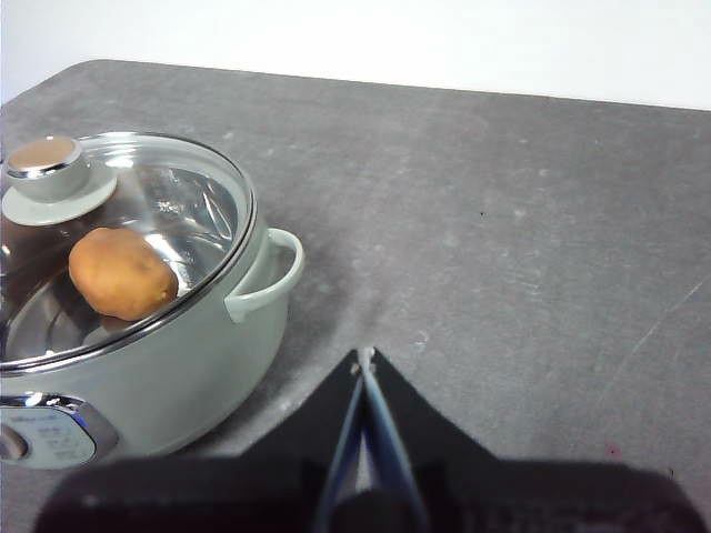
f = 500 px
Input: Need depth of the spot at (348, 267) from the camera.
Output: 49.9 cm.
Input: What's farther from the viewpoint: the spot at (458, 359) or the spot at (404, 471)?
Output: The spot at (458, 359).
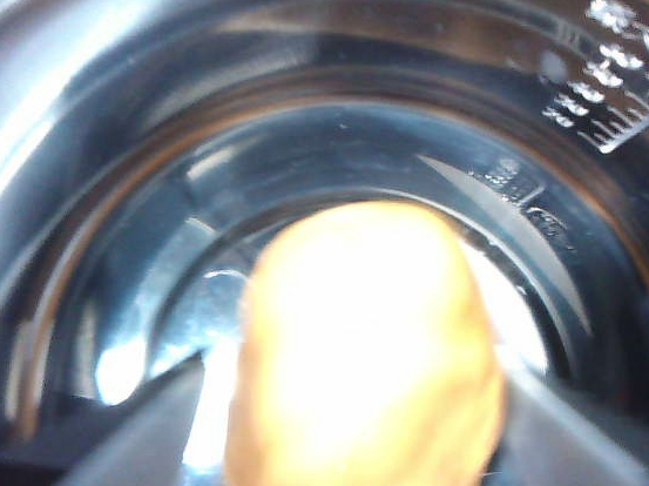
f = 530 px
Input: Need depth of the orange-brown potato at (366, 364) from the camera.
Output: 9.7 cm.
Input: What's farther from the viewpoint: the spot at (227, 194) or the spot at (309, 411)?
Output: The spot at (227, 194).
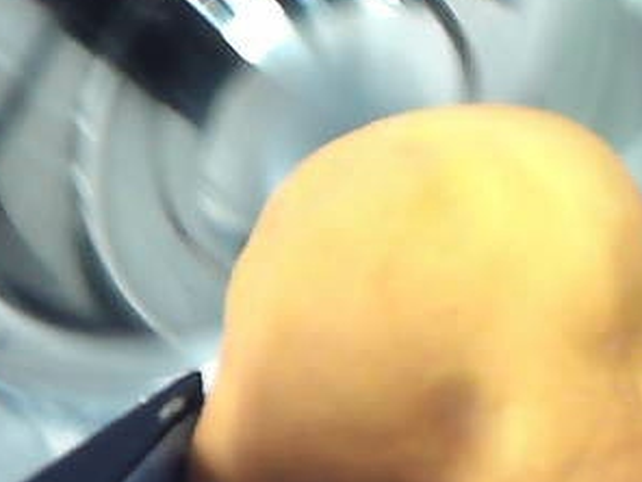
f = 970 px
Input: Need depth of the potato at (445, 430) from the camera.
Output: 9.1 cm.
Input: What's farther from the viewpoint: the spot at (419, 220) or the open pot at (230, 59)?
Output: The open pot at (230, 59).
